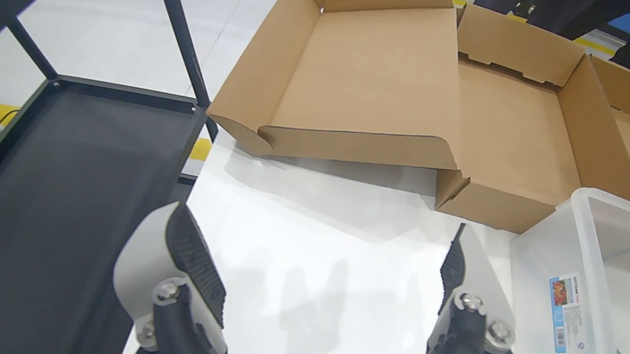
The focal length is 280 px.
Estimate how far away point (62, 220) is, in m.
0.436
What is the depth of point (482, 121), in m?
0.375
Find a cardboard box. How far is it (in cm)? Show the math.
Location: (347, 72)
Edge pixels: (243, 53), (457, 68)
Size in pixels = sqrt((457 - 243)^2 + (68 - 53)^2) = 215 px
Physical size: about 24.4 cm
Distance from the camera = focal length * physical size / size in pixels = 280 * 24.4 / 215 = 31.8 cm
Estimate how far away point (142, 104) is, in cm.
53.2
